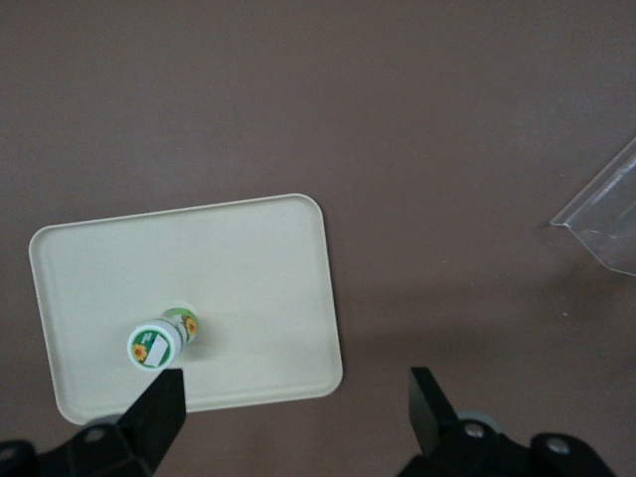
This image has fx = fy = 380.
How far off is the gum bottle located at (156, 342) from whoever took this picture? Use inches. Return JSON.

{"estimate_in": 16.0}

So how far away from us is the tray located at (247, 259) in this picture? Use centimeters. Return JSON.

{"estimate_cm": 50.2}

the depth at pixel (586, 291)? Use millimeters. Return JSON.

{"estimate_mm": 504}

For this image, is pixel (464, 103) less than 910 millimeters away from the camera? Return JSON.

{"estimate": true}

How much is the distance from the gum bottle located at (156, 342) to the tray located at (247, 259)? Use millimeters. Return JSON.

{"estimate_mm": 149}

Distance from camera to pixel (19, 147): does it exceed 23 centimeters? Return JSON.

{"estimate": true}

